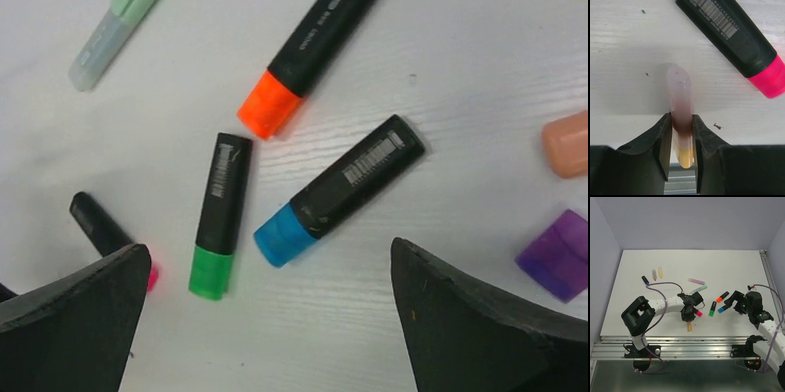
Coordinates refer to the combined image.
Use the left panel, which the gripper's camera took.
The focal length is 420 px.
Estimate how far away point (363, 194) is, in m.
0.211
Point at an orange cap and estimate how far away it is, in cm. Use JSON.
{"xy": [272, 107], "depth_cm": 23.0}
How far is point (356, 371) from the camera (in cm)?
23.2
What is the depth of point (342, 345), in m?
0.235
